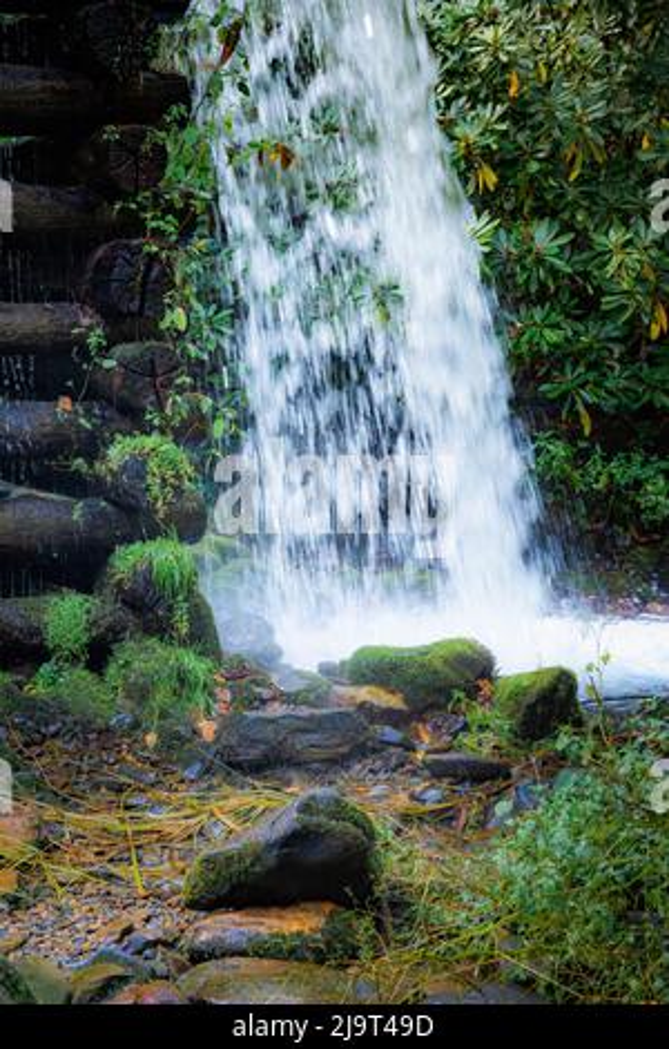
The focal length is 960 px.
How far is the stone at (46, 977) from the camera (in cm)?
283.2
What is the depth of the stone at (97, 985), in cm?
278.9
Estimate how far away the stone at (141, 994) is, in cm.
270.3
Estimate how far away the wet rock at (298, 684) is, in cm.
539.1
